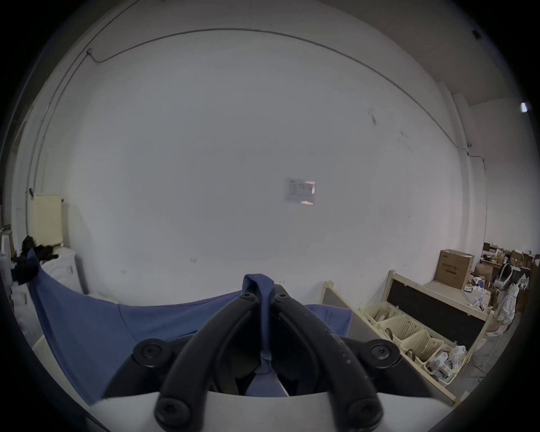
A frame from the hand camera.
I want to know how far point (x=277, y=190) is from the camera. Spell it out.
Forty-one inches
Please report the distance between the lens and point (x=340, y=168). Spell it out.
Forty-four inches
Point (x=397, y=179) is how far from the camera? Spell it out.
Forty-nine inches
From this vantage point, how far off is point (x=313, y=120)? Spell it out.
Forty-two inches
